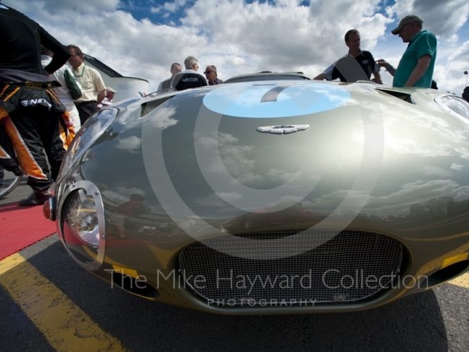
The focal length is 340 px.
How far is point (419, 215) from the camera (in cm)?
122.0
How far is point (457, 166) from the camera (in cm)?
131.0
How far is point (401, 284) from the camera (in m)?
1.282
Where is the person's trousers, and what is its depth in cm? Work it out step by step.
Position in the image: (29, 133)
Edge pixels: (11, 84), (48, 189)
Apparent size = sqrt((48 - 11)^2 + (189 - 84)^2) = 111 px
Actual size ≈ 93.8 cm
Distance = focal length * actual size / apparent size = 340 * 93.8 / 111 = 287.3 cm
